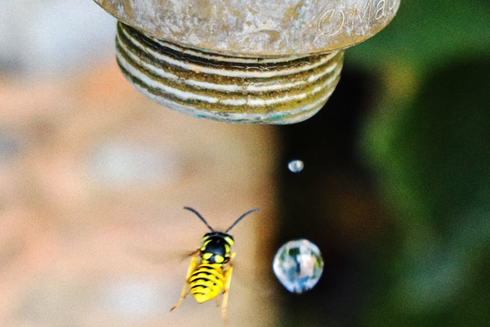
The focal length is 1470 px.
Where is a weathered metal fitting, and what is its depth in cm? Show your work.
Pixel: (228, 79)
Edge pixels: (119, 65), (330, 94)
Apparent size = √((330 - 119)² + (94 - 65)²) = 213 px
True size ≈ 2.3 cm
Depth = focal length × true size / apparent size = 1470 × 2.3 / 213 = 15.9 cm
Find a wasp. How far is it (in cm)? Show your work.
Pixel: (211, 265)
Edge pixels: (200, 302), (250, 209)
Apparent size = √((250 - 200)² + (302 - 209)²) = 106 px
True size ≈ 1.4 cm
Depth = focal length × true size / apparent size = 1470 × 1.4 / 106 = 19.4 cm
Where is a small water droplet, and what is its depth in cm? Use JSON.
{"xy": [299, 265], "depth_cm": 18.4}
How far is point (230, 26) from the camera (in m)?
0.147
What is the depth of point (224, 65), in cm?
15.5
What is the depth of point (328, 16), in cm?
15.0
